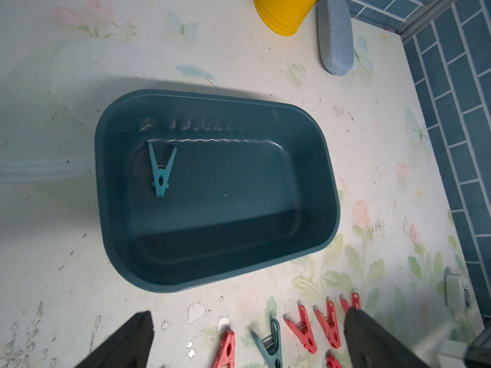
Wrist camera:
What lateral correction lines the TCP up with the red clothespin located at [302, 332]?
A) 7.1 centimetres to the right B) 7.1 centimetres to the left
A
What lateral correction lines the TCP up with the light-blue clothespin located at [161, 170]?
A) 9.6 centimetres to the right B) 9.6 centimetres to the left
B
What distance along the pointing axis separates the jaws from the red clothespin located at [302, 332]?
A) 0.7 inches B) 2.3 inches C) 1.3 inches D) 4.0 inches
D
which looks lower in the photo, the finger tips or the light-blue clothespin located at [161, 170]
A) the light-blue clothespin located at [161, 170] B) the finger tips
B
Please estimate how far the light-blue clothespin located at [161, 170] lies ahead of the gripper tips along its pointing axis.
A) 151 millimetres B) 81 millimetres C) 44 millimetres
A
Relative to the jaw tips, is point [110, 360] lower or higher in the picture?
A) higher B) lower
B
